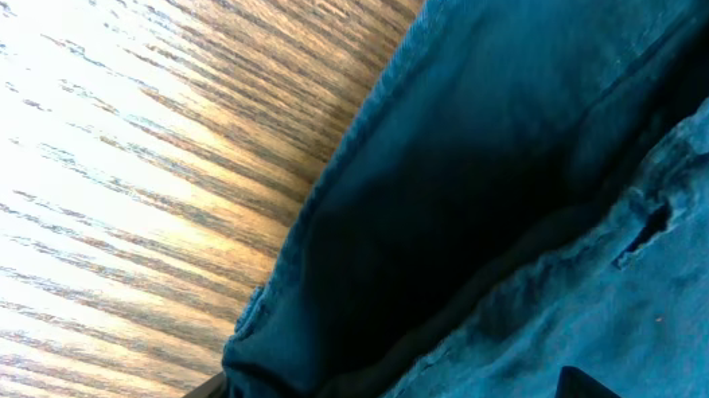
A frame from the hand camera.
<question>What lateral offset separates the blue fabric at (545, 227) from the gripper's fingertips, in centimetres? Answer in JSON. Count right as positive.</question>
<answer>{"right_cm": 2.5}</answer>
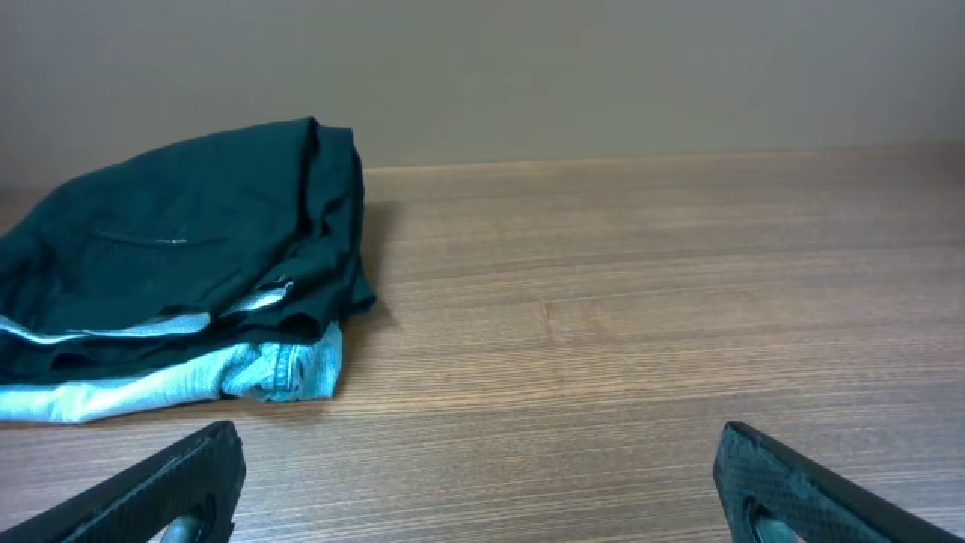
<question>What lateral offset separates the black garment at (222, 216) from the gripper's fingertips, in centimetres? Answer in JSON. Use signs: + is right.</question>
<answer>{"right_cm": -21.0}</answer>
